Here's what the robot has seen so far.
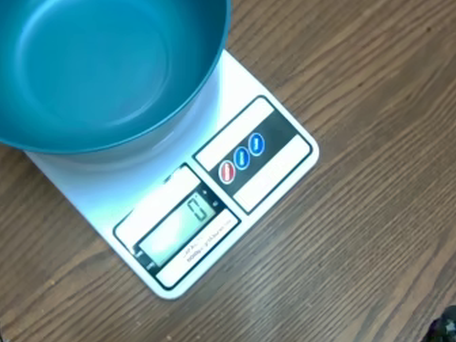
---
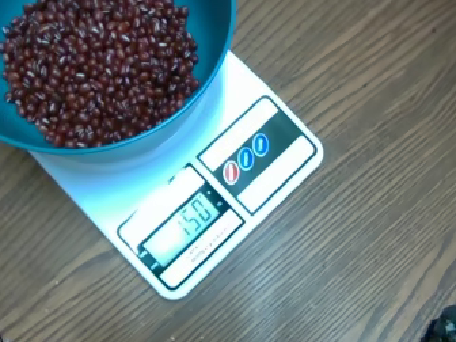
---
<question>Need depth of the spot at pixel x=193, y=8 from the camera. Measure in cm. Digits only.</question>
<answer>29.9</answer>
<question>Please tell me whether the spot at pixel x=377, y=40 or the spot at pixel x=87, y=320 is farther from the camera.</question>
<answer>spot at pixel x=377, y=40</answer>
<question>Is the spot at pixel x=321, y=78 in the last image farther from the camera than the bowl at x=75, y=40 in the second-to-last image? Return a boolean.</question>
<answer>true</answer>
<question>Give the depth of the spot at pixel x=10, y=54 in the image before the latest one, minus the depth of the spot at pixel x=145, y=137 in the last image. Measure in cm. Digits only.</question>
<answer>6.7</answer>
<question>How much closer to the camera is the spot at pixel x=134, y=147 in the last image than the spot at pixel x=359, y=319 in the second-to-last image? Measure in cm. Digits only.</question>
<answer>5.7</answer>
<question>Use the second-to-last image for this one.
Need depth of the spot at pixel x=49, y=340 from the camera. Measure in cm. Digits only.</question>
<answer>28.7</answer>
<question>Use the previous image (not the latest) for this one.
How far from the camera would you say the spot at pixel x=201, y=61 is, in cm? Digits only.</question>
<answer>27.6</answer>
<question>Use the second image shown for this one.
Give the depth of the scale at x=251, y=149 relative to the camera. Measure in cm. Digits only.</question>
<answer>30.8</answer>
